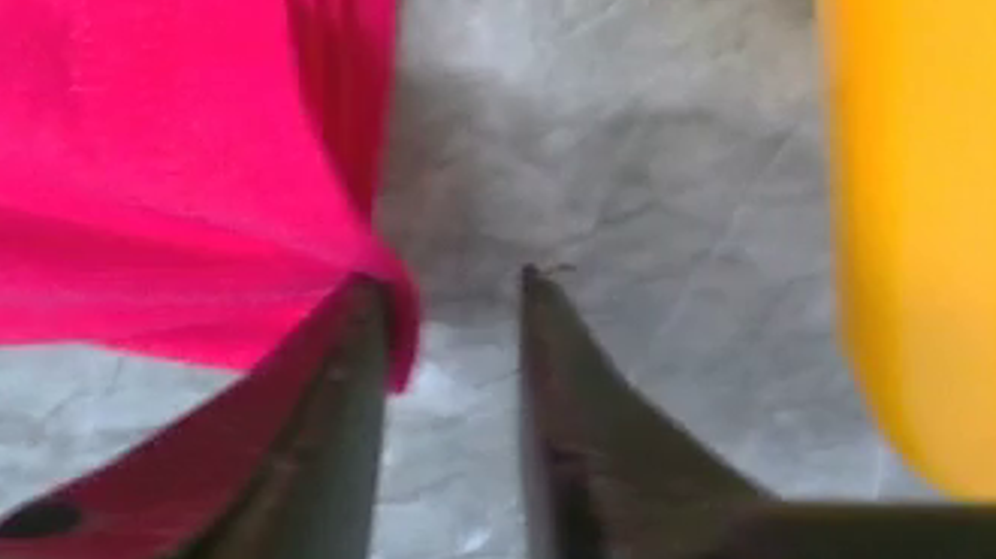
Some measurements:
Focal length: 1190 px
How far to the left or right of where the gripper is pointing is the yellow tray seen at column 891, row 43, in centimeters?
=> Right 3.5 cm
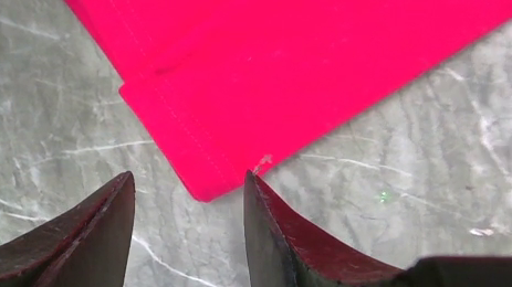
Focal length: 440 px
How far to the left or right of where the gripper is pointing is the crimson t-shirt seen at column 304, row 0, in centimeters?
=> Right 4.9 cm
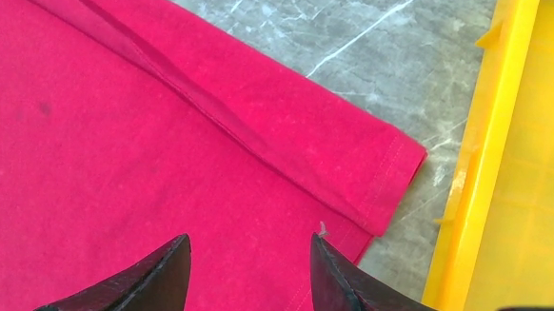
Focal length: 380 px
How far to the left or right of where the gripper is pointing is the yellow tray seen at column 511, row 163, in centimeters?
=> Right 17.8 cm
